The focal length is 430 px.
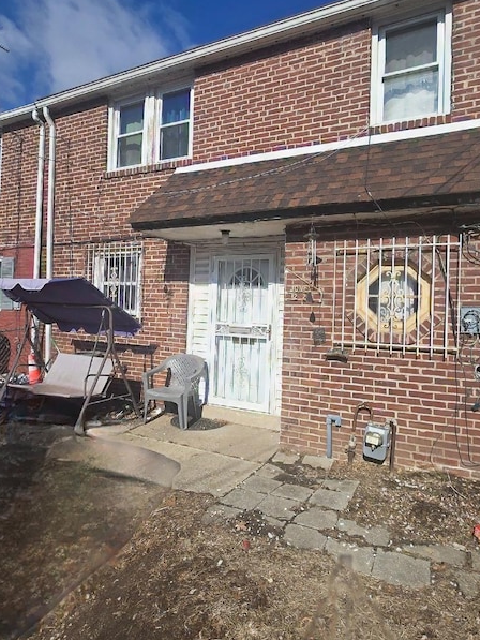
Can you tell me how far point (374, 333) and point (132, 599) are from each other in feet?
11.6

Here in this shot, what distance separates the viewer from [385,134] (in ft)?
17.6

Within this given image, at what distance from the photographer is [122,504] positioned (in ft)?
13.9

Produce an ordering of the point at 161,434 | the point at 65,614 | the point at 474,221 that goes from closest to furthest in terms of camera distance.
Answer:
the point at 65,614
the point at 474,221
the point at 161,434

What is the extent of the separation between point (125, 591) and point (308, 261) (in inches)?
151

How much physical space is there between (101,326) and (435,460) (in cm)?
493

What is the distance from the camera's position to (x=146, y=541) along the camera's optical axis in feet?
11.6

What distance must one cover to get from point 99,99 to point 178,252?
367 centimetres

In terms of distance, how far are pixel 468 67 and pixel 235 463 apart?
17.9 feet

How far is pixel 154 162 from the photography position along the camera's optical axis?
24.6ft

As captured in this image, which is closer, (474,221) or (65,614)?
(65,614)

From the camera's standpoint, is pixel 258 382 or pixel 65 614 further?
pixel 258 382

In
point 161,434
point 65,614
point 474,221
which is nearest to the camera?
point 65,614

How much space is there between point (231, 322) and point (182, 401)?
1.45 m

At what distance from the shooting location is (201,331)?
7.08 m

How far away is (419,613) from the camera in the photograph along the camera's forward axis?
104 inches

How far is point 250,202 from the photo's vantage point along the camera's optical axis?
545 cm

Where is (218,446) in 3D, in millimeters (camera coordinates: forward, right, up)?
(5594, -277, -1623)

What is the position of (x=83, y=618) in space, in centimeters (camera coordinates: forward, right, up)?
(281, -100, -189)

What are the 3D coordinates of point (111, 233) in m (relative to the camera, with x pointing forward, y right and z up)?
(7.85, -2.33, 1.59)

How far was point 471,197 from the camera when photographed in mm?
4137

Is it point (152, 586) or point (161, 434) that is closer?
point (152, 586)

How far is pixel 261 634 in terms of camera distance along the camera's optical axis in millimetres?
2499
